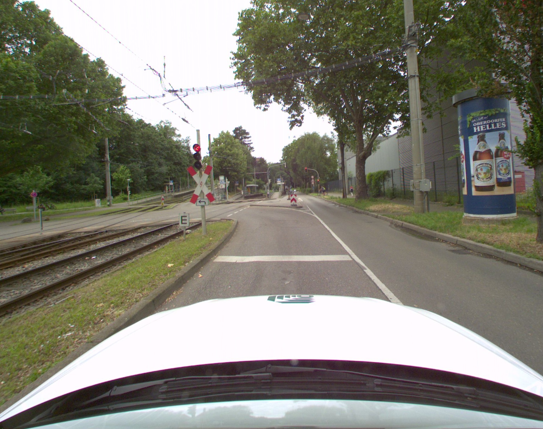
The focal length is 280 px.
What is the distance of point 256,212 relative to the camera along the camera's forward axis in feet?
64.0

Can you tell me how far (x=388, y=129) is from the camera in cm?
1994

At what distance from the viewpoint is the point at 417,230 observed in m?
9.79

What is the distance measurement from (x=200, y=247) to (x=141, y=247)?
107 inches

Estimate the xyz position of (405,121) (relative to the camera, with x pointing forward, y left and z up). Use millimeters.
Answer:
(16338, -8176, 5566)

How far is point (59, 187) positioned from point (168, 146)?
1092 inches

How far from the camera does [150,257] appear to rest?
22.6ft

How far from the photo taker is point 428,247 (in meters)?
7.13

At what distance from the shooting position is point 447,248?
277 inches

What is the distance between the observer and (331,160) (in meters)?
75.6

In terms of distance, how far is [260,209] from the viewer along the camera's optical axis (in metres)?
23.0

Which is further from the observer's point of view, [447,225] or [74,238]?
[74,238]

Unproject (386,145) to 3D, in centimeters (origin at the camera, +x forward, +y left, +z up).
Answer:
(3473, -1482, 872)

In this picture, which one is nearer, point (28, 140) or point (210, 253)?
point (210, 253)

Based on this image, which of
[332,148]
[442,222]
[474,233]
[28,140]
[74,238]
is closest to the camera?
[474,233]

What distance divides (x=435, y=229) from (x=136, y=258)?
29.2 ft

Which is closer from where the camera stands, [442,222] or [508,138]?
[508,138]

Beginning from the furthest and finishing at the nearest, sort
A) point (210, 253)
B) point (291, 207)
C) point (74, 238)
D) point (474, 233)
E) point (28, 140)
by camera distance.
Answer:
1. point (28, 140)
2. point (291, 207)
3. point (74, 238)
4. point (474, 233)
5. point (210, 253)

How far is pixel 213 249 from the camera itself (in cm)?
687

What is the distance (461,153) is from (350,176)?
121 feet

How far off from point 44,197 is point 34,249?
51.9 m

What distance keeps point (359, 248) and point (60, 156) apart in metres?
35.2

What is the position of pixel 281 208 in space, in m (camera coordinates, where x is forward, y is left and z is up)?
(22.49, -0.91, 0.48)
